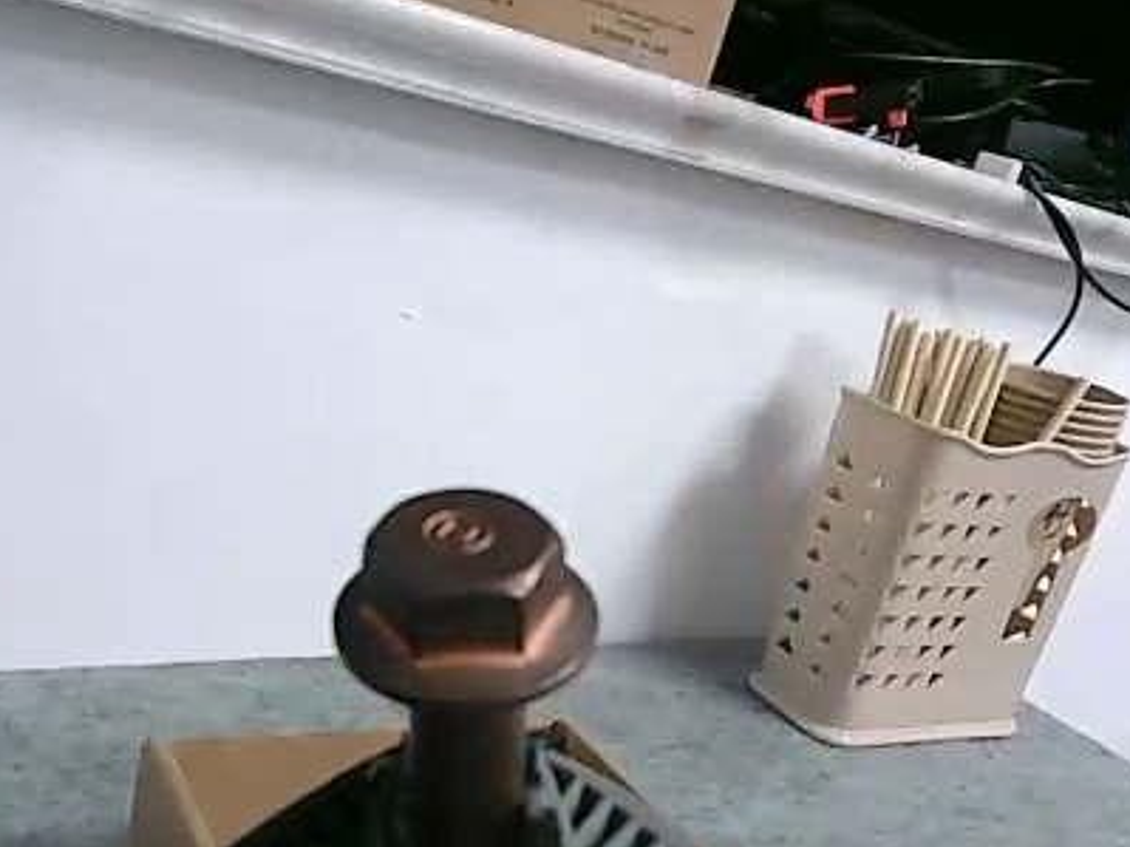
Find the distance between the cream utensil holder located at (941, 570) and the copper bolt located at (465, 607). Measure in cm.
56.8 centimetres.
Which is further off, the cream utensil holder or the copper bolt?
The cream utensil holder.
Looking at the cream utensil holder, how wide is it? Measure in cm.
14.5 centimetres.
